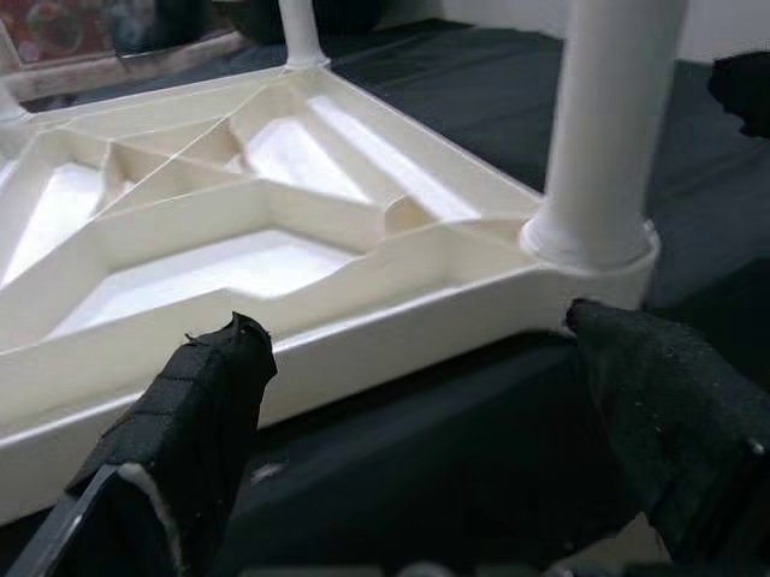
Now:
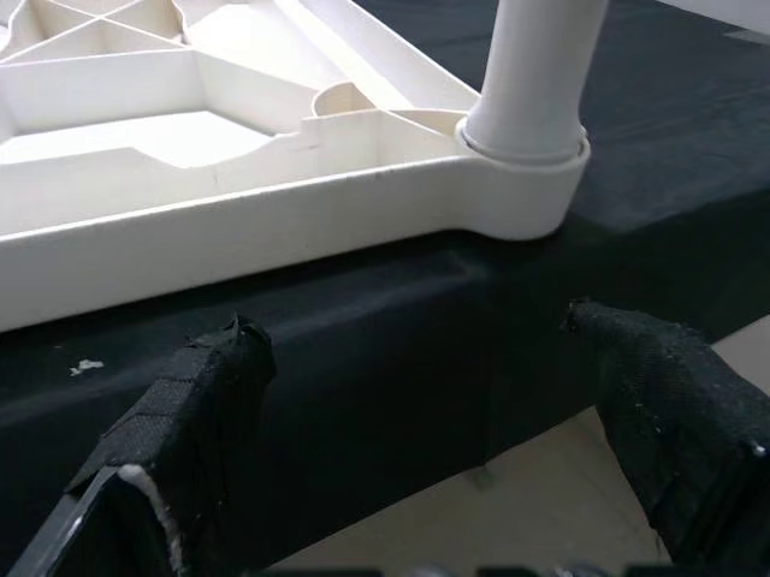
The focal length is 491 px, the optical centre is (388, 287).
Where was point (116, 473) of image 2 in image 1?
on the gripper
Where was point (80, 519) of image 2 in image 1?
on the gripper
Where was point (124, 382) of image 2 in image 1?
[274, 530]
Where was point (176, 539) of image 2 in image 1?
on the gripper
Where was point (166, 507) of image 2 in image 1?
on the gripper
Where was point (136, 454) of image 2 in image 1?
on the gripper
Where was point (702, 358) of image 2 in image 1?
on the gripper
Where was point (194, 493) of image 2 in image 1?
on the gripper
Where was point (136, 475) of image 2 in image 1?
on the gripper
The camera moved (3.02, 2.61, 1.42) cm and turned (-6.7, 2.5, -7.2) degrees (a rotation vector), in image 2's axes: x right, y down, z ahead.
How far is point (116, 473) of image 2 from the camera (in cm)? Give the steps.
In image 1: it moves with the camera, so can't triangulate
Depth ≈ 5.8 cm
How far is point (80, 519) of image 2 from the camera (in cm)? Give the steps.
In image 1: it moves with the camera, so can't triangulate
Depth ≈ 5.5 cm
